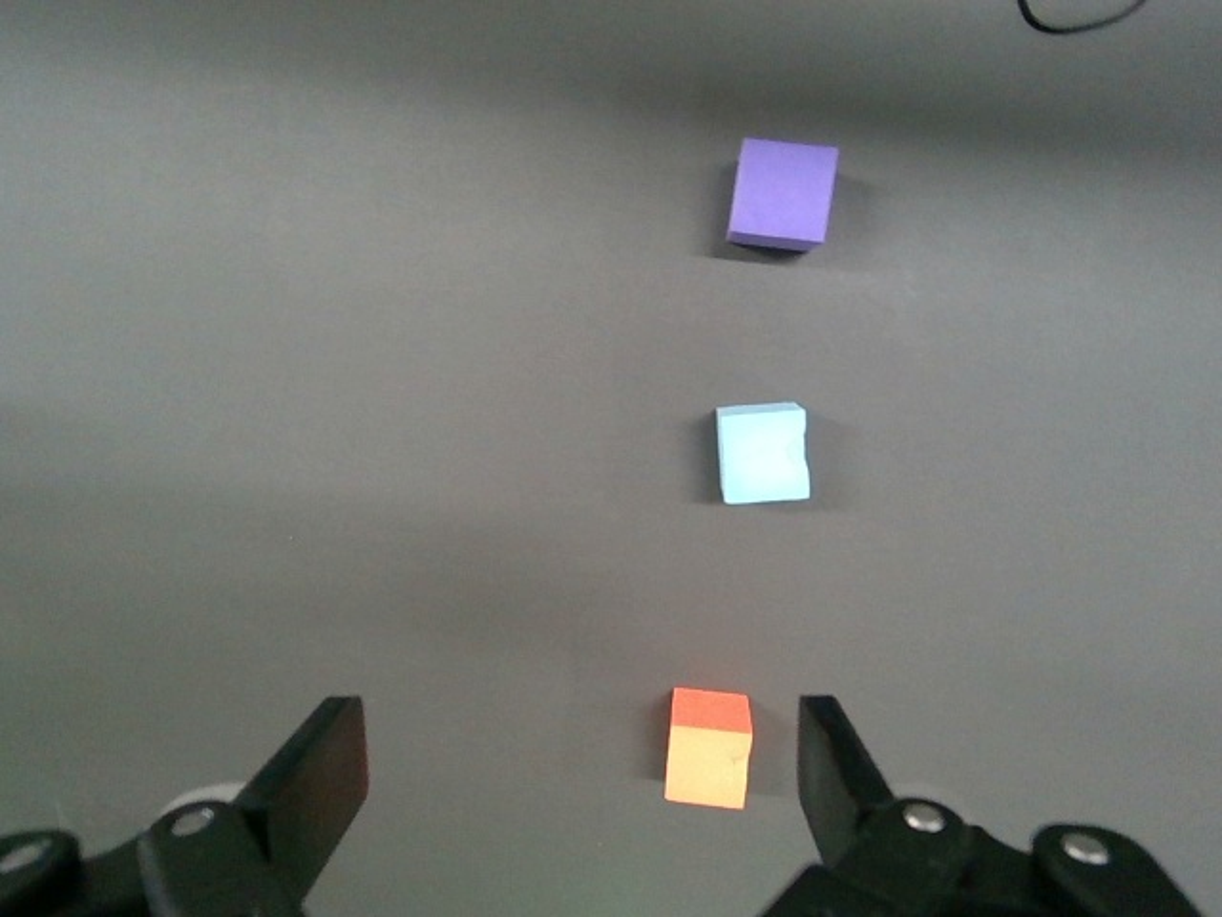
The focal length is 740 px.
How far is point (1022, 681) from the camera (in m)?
0.58
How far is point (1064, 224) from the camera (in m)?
0.52
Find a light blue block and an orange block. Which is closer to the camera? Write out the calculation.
Light blue block: pixel (760, 438), depth ~ 50.6 cm
Orange block: pixel (711, 721), depth ~ 56.0 cm
Comparison: 50.6 < 56.0
Closer: light blue block
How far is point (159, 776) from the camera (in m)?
0.67
